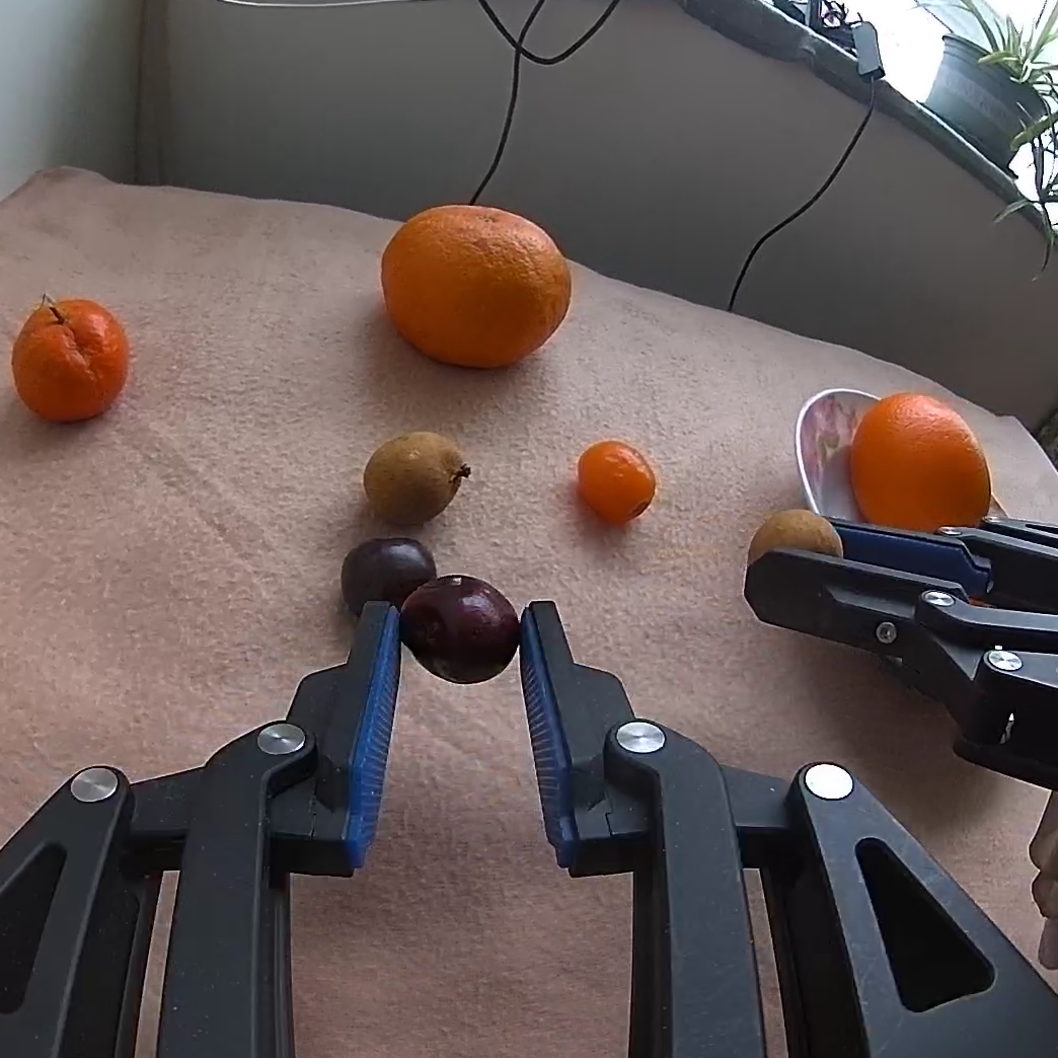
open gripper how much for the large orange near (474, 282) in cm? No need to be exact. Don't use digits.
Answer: Seven centimetres.
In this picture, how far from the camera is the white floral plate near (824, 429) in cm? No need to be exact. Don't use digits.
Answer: Twenty-four centimetres.
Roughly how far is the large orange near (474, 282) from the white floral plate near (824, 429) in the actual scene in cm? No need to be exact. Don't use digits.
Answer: Seventeen centimetres.
